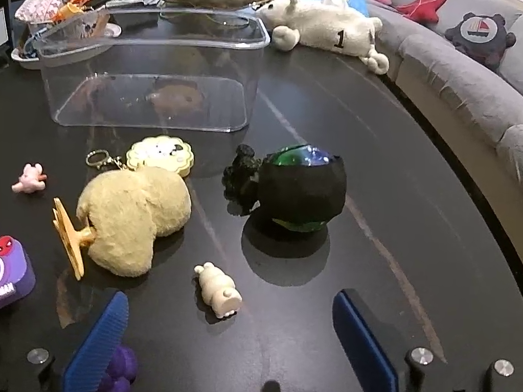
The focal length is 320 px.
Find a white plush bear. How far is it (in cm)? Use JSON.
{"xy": [328, 24], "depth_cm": 53.8}
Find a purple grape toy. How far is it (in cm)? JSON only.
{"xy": [121, 372], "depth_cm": 13.1}
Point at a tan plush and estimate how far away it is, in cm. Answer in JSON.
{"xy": [127, 209], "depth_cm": 16.8}
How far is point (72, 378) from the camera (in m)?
0.064
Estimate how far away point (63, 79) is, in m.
0.259
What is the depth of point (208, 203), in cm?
24.1
